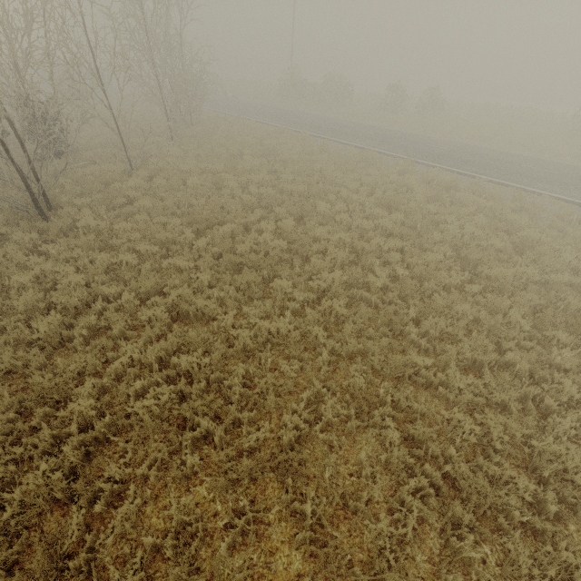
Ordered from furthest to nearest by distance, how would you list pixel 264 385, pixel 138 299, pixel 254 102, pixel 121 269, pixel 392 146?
1. pixel 254 102
2. pixel 392 146
3. pixel 121 269
4. pixel 138 299
5. pixel 264 385

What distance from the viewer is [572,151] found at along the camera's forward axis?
65.2ft

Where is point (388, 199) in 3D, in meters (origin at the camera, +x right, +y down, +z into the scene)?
(3.79, -3.51, 11.18)

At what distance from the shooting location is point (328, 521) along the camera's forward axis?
3.91 m

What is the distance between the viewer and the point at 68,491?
400 centimetres

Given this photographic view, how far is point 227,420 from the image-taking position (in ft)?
15.0

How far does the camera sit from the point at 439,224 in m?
10.9

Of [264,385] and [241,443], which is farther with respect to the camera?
[264,385]

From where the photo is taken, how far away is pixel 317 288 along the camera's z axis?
730 centimetres

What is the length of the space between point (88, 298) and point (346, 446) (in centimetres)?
639

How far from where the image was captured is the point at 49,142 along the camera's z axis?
48.0 ft

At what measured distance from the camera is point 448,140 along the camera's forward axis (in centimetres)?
2138

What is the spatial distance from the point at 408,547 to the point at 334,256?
630 centimetres

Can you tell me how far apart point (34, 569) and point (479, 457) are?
5784 millimetres

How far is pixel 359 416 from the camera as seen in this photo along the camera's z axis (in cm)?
507

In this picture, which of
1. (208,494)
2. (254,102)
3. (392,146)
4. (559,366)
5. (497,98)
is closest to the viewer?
(208,494)

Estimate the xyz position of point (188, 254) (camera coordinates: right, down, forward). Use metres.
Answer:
(-2.85, -1.00, 8.09)

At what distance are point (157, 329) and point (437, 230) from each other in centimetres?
884

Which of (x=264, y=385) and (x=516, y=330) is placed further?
(x=516, y=330)

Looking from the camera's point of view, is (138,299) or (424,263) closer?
(138,299)

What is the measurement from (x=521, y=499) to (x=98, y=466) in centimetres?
620
